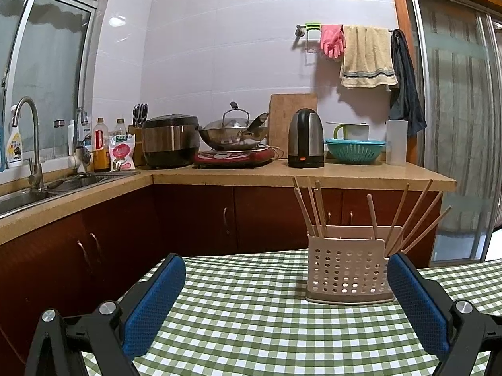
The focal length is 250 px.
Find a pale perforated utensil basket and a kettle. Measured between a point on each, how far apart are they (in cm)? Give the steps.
Pale perforated utensil basket: at (347, 263), depth: about 41.5 cm
Kettle: at (306, 150), depth: about 92.0 cm
Difference across the image: about 27.9 cm
Depth difference = 92.0 - 41.5 = 50.5 cm
Total distance = sqrt(difference across the image^2 + depth difference^2) = sqrt(27.9^2 + 50.5^2) = 57.7 cm
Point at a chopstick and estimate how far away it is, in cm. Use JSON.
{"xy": [374, 224], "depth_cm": 38.2}
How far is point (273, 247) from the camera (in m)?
0.85
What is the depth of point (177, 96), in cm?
137.1
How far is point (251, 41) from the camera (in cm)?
124.6
